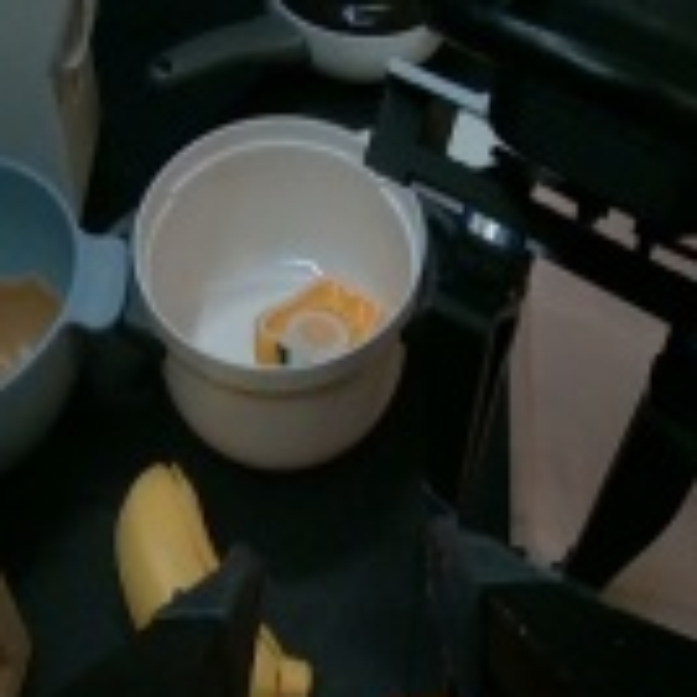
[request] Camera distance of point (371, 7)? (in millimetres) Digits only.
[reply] 500
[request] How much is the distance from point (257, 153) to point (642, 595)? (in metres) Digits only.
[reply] 0.230
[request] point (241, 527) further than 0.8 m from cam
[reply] No.
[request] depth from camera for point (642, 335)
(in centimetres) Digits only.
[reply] 41.8
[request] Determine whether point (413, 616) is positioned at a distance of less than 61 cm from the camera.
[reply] Yes.
